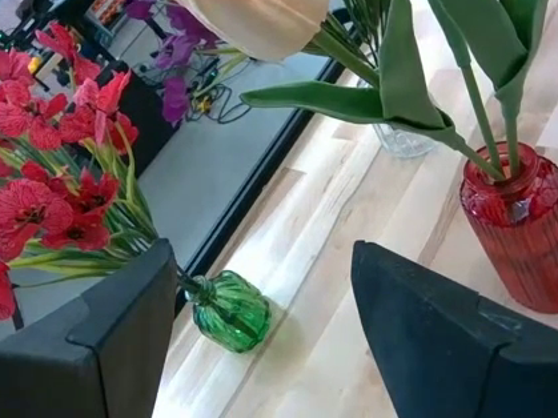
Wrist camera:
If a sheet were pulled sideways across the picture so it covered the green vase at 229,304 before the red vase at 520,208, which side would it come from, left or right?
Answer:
Left.
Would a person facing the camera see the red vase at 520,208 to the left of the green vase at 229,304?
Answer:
Yes.
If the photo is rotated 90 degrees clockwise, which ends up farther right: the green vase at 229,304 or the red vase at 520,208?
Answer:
The red vase.
